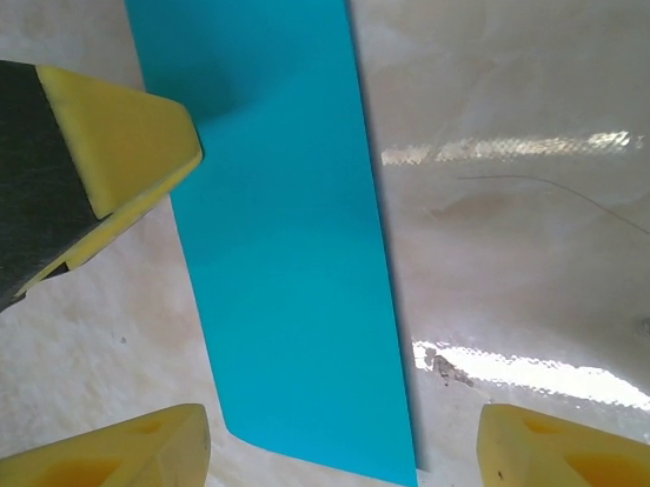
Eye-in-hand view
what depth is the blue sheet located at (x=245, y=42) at 5.7 inches.
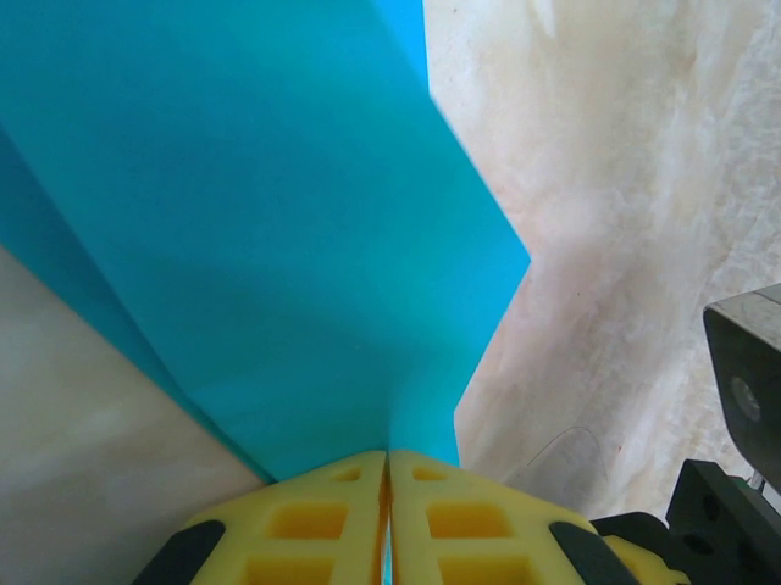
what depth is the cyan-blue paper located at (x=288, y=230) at 2.7 inches.
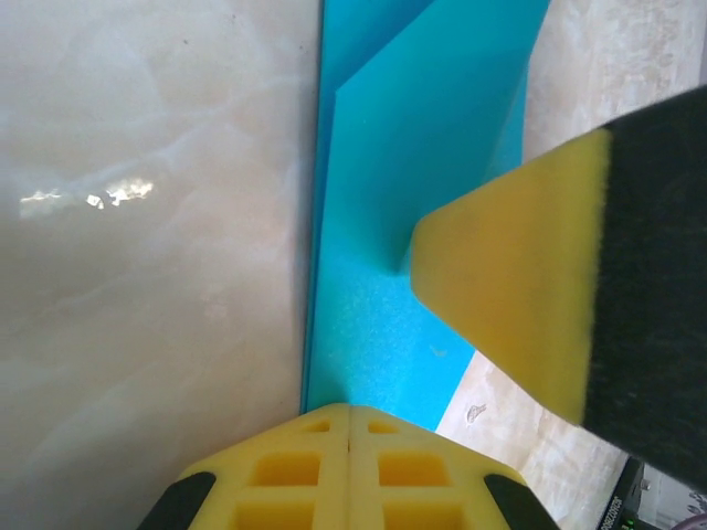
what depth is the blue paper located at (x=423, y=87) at 4.0 inches.
